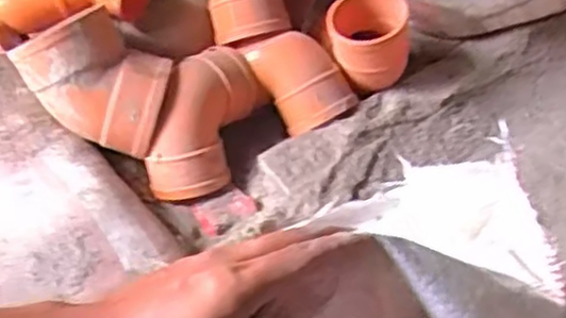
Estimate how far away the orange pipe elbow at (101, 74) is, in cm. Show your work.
Edges: (8, 52), (147, 155)
True size ≈ 18.7 cm
Apparent size = √((147 − 8)² + (155 − 52)²) = 173 px
Focal length ≈ 770 px
Distance = focal length × true size / apparent size = 770 × 18.7 / 173 = 83.2 cm
